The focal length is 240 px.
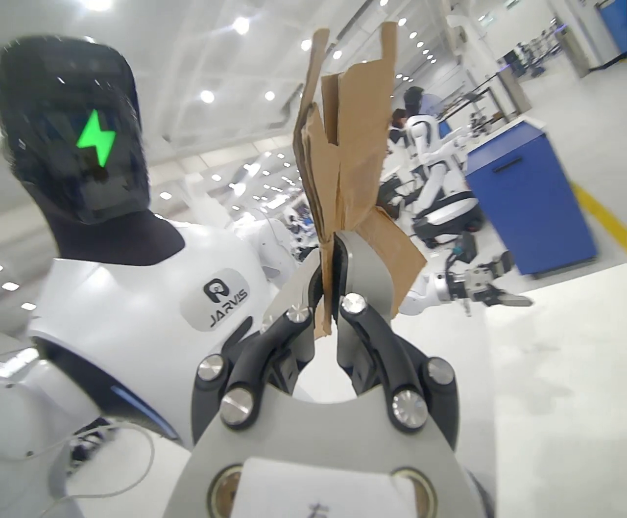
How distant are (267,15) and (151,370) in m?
5.795

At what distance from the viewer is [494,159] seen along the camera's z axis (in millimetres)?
1254

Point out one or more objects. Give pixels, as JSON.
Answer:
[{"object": "carton", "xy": [343, 162]}]

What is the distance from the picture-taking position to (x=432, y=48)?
5424 mm

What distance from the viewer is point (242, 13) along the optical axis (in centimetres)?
379.8

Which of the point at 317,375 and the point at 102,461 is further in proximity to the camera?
the point at 102,461

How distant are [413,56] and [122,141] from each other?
24.292 feet

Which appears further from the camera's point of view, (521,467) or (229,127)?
(229,127)

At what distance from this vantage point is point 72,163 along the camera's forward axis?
0.237m

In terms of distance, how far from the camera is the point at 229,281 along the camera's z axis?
0.335m

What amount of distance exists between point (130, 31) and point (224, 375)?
5.367 m

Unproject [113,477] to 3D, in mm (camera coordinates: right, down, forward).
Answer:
(-2557, 2769, 2428)

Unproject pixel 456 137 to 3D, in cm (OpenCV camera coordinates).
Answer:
(128.9, -107.0, 226.3)

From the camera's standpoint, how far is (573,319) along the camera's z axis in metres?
0.510

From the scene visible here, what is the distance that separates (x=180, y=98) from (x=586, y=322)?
607.9 cm

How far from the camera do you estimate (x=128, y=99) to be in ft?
0.910

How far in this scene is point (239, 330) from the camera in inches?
13.03

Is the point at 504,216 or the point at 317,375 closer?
the point at 504,216
